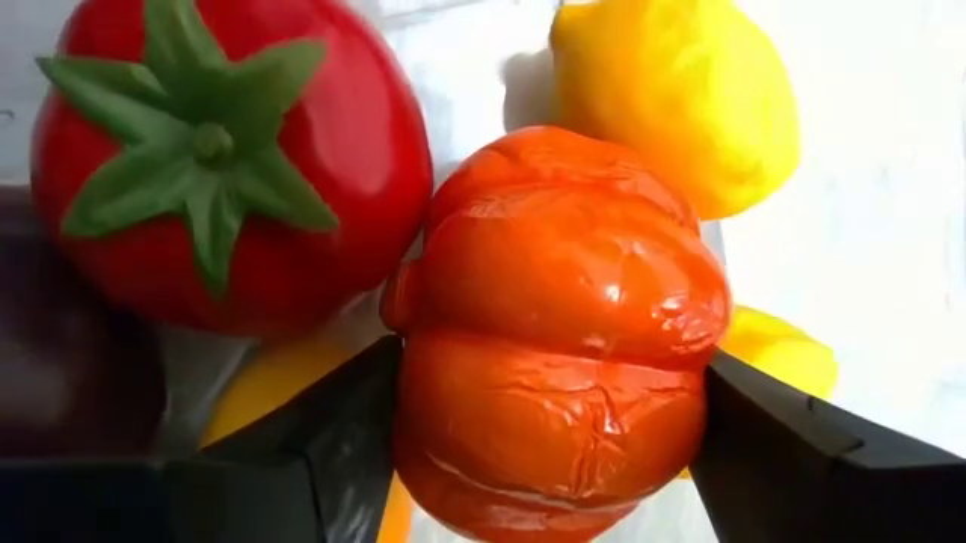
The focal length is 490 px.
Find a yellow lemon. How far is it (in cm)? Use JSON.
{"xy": [681, 91], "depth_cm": 9.7}
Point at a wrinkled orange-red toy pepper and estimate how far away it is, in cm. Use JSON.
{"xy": [551, 400], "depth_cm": 7.1}
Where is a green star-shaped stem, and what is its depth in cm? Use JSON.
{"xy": [212, 172], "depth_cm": 7.4}
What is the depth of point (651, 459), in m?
0.075
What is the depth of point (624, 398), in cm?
7.3
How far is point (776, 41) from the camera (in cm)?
17.3
